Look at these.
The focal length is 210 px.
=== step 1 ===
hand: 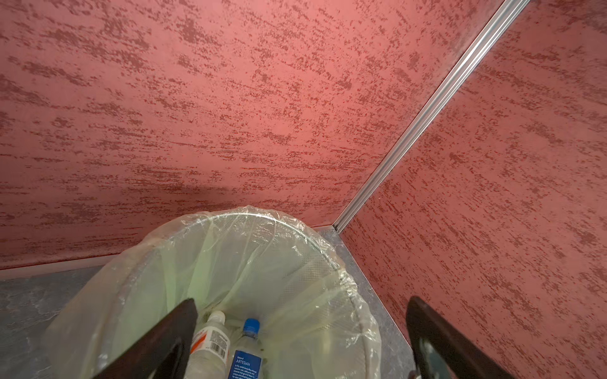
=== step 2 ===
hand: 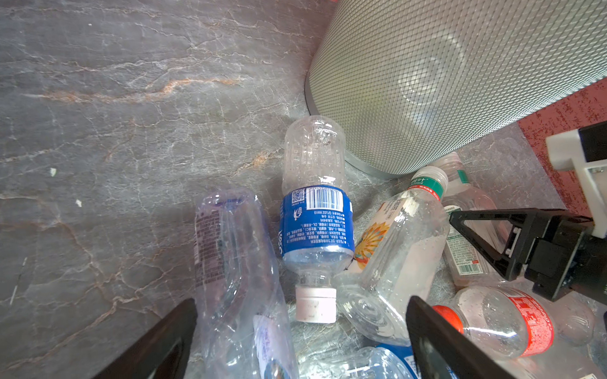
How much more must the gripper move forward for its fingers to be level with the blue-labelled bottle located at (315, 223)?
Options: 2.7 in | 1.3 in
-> 2.7 in
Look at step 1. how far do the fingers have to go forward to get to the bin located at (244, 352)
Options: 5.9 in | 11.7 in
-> 5.9 in
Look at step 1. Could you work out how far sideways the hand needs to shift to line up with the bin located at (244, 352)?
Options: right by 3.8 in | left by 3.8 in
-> left by 3.8 in
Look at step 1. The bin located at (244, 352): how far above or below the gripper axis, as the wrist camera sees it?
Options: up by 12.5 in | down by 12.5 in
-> down by 12.5 in
